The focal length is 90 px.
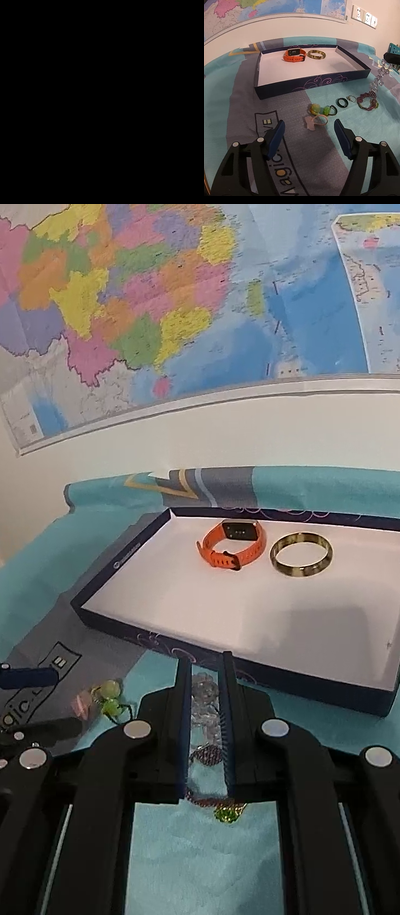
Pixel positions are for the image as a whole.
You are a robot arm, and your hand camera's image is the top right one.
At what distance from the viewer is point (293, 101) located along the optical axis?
0.543 ft

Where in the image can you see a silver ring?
(351, 98)

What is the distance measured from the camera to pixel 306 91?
7.12 inches

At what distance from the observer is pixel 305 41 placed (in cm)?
33.9

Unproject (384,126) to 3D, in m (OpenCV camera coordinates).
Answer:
(0.164, 0.059, 0.124)

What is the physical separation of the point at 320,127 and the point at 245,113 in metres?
0.13

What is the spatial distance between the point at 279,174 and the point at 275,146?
0.161ft

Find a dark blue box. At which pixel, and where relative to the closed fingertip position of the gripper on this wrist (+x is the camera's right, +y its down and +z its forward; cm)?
[308, 86], offset (0.3, -5.7, 4.9)

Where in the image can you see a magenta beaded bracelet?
(368, 101)

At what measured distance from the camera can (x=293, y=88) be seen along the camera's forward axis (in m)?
0.17

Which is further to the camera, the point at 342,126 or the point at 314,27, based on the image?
the point at 314,27

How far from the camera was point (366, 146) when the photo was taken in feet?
0.18

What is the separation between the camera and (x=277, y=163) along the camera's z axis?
3.80 inches

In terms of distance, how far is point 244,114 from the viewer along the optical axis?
142mm

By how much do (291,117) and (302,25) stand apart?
365 mm

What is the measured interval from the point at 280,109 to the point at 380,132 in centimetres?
19.1

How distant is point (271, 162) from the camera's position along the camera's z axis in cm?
9.6

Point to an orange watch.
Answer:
[295,55]

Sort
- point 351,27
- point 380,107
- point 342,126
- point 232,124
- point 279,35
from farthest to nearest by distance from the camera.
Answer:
point 351,27, point 279,35, point 380,107, point 232,124, point 342,126

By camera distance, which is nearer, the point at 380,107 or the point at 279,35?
the point at 380,107

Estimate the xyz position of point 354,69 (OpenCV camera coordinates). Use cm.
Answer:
(16.5, -9.0, 25.0)

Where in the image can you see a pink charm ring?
[316, 122]

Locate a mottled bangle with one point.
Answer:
(316,54)
